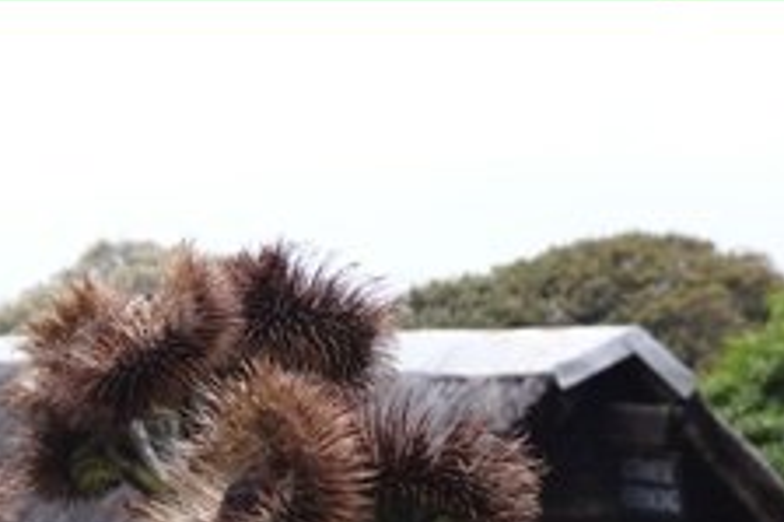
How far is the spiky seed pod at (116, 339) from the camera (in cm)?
244.7
